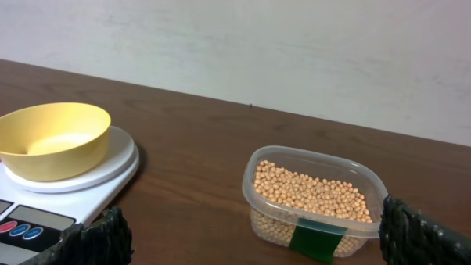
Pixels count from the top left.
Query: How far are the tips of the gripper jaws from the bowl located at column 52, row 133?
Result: 35 cm
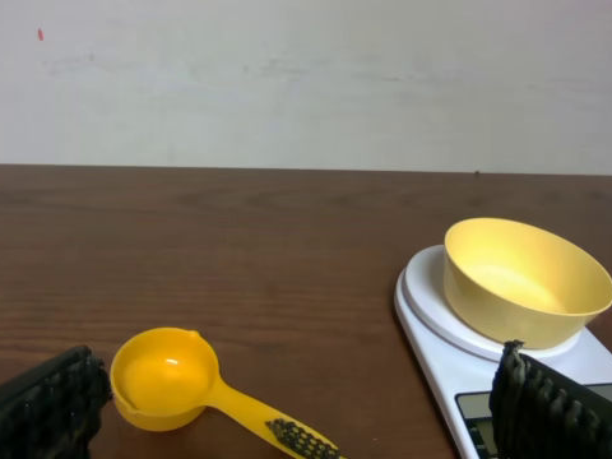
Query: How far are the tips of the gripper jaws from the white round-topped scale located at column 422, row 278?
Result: 28 cm
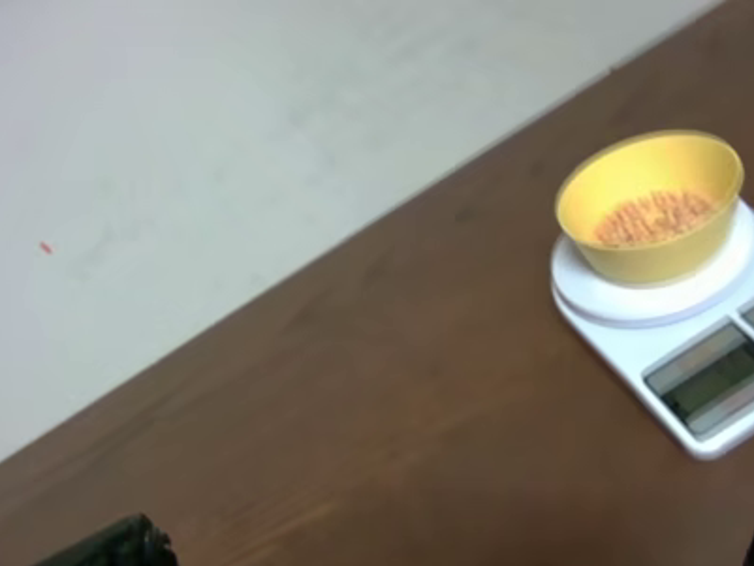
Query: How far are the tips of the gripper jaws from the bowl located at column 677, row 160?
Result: 40 cm
